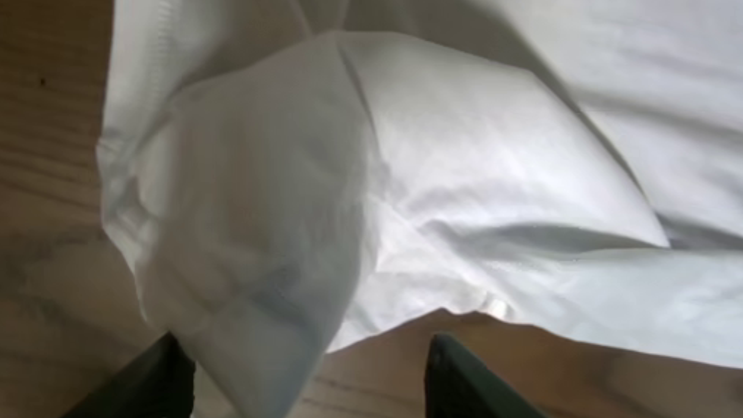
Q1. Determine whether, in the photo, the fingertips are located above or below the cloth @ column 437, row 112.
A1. In the photo, the fingertips are below the cloth @ column 437, row 112.

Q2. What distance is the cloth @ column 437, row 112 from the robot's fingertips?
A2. Something like 13 centimeters.

